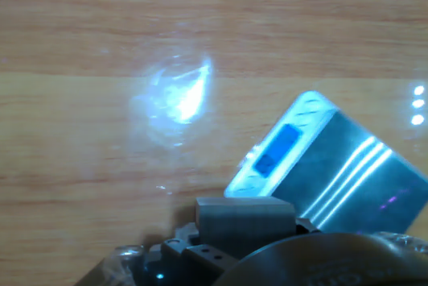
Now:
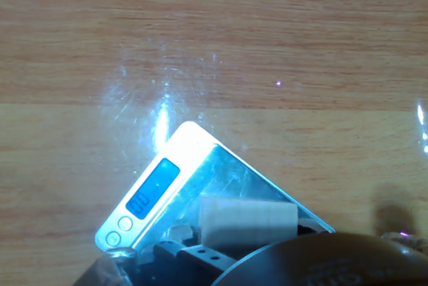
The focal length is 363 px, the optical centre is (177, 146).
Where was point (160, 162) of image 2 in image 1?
[282, 127]
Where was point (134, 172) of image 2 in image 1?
[253, 137]
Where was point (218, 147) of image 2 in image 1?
[338, 113]
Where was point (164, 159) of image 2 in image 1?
[286, 125]
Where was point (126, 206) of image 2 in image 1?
[252, 167]
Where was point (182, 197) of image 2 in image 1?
[307, 158]
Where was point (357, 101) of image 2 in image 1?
out of view
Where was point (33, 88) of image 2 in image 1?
[162, 61]
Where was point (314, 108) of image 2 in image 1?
[416, 77]
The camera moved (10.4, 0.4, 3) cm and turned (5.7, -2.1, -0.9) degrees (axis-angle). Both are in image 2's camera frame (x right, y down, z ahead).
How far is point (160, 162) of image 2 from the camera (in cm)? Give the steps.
Match in image 1: (282, 127)
Lens distortion: small
Without the rotation = (282, 127) rotated by (-5.7, 2.1, 0.9) degrees = (297, 165)
Disparity in x = 297 - 160 = 137 px
Pixels from centre = 297 - 177 = 120 px
Depth = (focal length * move right - pixels from centre * move ahead) / disparity = (363 * 10.4 - 120 * 3) / 137 = (3775.2 - 360) / 137 = 3415.2 / 137 = 24.9 cm
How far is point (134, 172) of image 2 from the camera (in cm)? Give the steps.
Match in image 1: (253, 137)
Lens distortion: small
Without the rotation = (253, 137) rotated by (-5.7, 2.1, 0.9) degrees = (267, 175)
Disparity in x = 267 - 134 = 133 px
Pixels from centre = 267 - 177 = 90 px
Depth = (focal length * move right - pixels from centre * move ahead) / disparity = (363 * 10.4 - 90 * 3) / 133 = (3775.2 - 270) / 133 = 3505.2 / 133 = 26.4 cm
